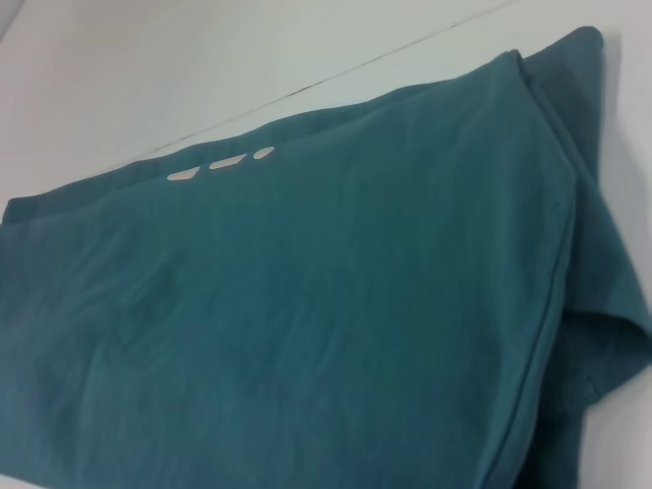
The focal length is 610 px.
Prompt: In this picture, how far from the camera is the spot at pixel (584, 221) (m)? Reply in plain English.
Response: 0.248 m, roughly.

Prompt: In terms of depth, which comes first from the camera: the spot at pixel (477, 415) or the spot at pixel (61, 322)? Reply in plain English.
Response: Pretty sure it's the spot at pixel (477, 415).

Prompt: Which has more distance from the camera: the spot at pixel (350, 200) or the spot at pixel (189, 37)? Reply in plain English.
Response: The spot at pixel (189, 37) is more distant.

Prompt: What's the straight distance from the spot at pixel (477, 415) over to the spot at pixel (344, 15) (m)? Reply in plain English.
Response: I get 0.331 m.

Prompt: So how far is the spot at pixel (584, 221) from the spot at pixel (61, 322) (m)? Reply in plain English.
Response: That's roughly 0.348 m.

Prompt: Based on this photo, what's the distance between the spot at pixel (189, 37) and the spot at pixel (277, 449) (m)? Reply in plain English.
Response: Around 0.457 m.

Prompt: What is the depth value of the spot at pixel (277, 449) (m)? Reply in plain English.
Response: About 0.269 m from the camera.

